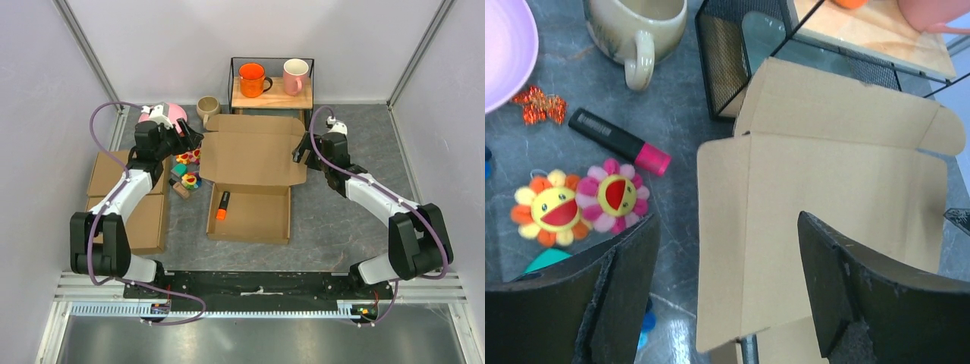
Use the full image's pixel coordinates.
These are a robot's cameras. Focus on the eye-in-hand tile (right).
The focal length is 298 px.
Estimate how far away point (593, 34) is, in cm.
29.9
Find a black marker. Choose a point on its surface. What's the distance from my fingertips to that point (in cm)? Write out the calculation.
Where the fingertips would meet: at (728, 220), depth ≈ 14.9 cm
Black marker: at (620, 141), depth ≈ 30.4 cm
Ahead = object depth - fingertip depth = 30.4 - 14.9 = 15.5 cm
Right of the fingertips ≈ -11.3 cm
Down from the fingertips ≈ -6.1 cm
Total distance = √(ahead² + right² + down²) = √(15.5² + (-11.3)² + (-6.1)²) = 20.1 cm
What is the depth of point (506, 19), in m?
0.278
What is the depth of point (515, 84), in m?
0.260
